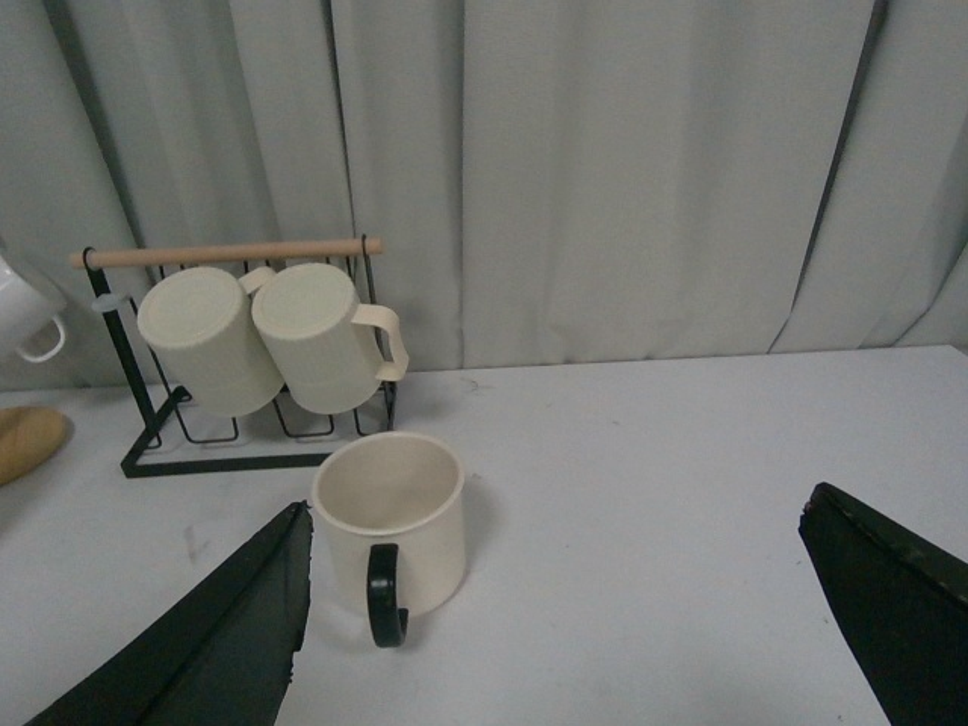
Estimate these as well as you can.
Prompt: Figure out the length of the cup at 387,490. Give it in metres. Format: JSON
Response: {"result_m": 0.121}

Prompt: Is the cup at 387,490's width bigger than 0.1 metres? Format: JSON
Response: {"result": false}

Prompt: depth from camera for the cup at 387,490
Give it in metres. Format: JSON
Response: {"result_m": 0.440}

